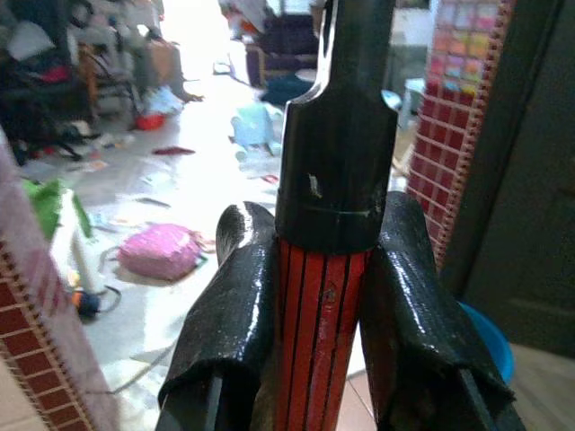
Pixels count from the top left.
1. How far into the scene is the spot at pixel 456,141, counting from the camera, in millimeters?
829 mm.
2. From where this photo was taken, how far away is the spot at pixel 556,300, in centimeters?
95.9 cm.
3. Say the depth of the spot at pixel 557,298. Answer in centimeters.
95.6 cm.
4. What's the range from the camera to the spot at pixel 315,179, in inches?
2.7 in.
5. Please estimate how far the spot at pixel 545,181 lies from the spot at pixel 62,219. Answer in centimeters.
120.2 cm.
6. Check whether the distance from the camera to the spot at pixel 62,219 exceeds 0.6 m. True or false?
True.
